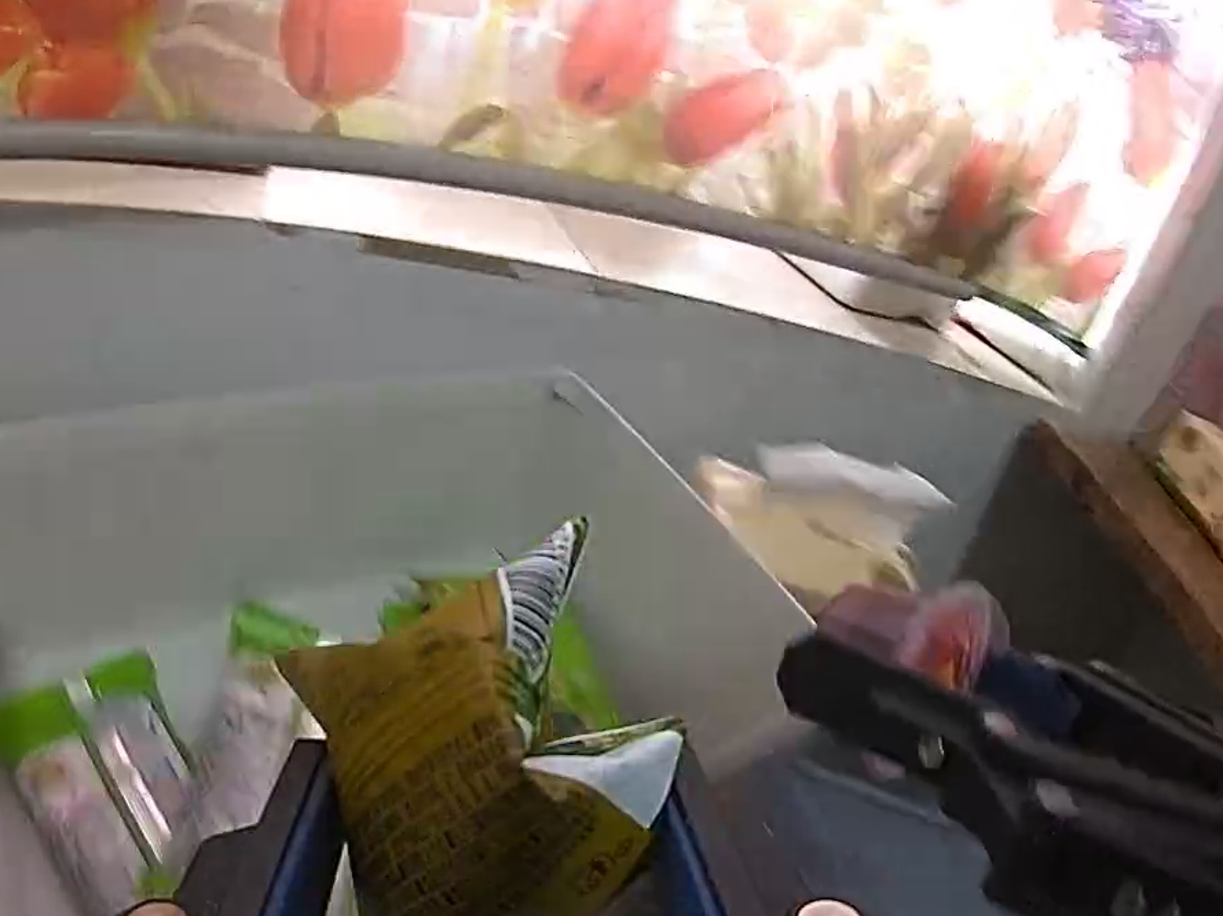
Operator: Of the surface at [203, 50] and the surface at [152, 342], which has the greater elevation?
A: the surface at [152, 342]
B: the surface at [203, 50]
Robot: B
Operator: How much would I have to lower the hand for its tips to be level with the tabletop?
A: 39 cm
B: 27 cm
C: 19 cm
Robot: C
